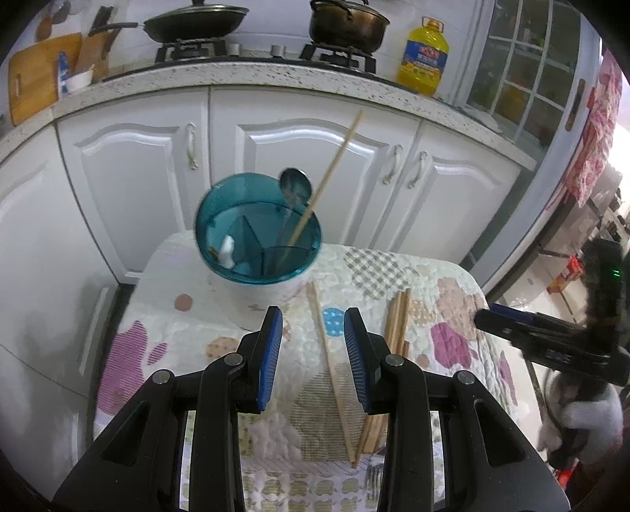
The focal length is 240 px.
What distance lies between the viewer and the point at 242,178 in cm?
24.0

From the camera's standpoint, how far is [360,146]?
479 mm

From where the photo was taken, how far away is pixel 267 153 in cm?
46.9

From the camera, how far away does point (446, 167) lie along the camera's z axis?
20.74 inches

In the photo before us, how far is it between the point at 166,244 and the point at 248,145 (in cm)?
25.9

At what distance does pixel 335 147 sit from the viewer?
47.4 cm

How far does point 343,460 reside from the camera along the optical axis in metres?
0.185

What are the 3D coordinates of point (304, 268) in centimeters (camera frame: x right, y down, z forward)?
(-0.6, 0.9, 20.7)

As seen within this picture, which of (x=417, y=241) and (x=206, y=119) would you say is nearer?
(x=206, y=119)

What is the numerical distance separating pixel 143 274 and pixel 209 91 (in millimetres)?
347

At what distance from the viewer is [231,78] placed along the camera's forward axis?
0.321 meters

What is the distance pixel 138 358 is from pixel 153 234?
19.00 inches

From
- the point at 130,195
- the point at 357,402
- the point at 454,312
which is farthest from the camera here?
the point at 130,195

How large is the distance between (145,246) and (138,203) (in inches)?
6.56

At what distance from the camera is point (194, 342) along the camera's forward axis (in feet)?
0.817

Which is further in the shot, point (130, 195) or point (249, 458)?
point (130, 195)

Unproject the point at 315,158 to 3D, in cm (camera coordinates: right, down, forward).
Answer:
(0.7, -21.3, 48.9)

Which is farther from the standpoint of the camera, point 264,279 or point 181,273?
point 181,273

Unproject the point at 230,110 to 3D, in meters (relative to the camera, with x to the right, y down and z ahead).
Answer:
(-0.157, -0.283, 0.387)

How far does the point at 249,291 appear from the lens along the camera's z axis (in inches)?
7.74

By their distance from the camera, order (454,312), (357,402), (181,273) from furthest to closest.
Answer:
(454,312) → (181,273) → (357,402)

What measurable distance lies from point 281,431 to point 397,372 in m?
0.198

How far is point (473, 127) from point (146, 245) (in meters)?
0.941
